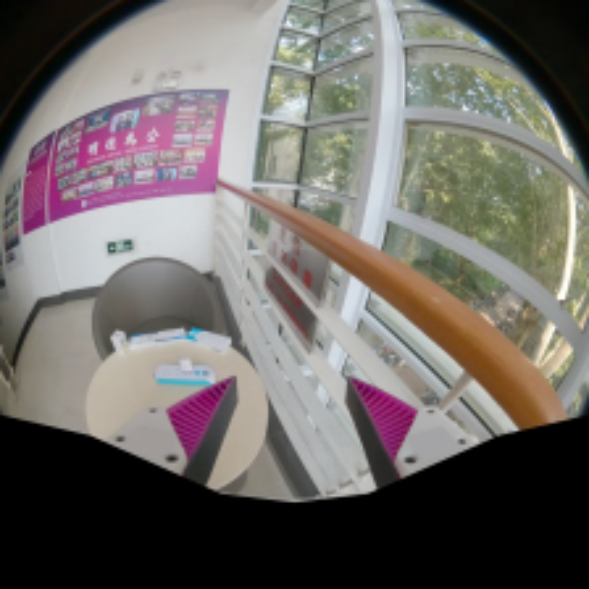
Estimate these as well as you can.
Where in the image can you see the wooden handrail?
x=395, y=277
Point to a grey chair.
x=145, y=303
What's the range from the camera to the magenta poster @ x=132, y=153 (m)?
Somewhere near 1.473 metres.
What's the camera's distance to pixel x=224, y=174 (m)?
2.086 metres, roughly.
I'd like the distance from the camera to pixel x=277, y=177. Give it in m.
That's 2.430 metres.
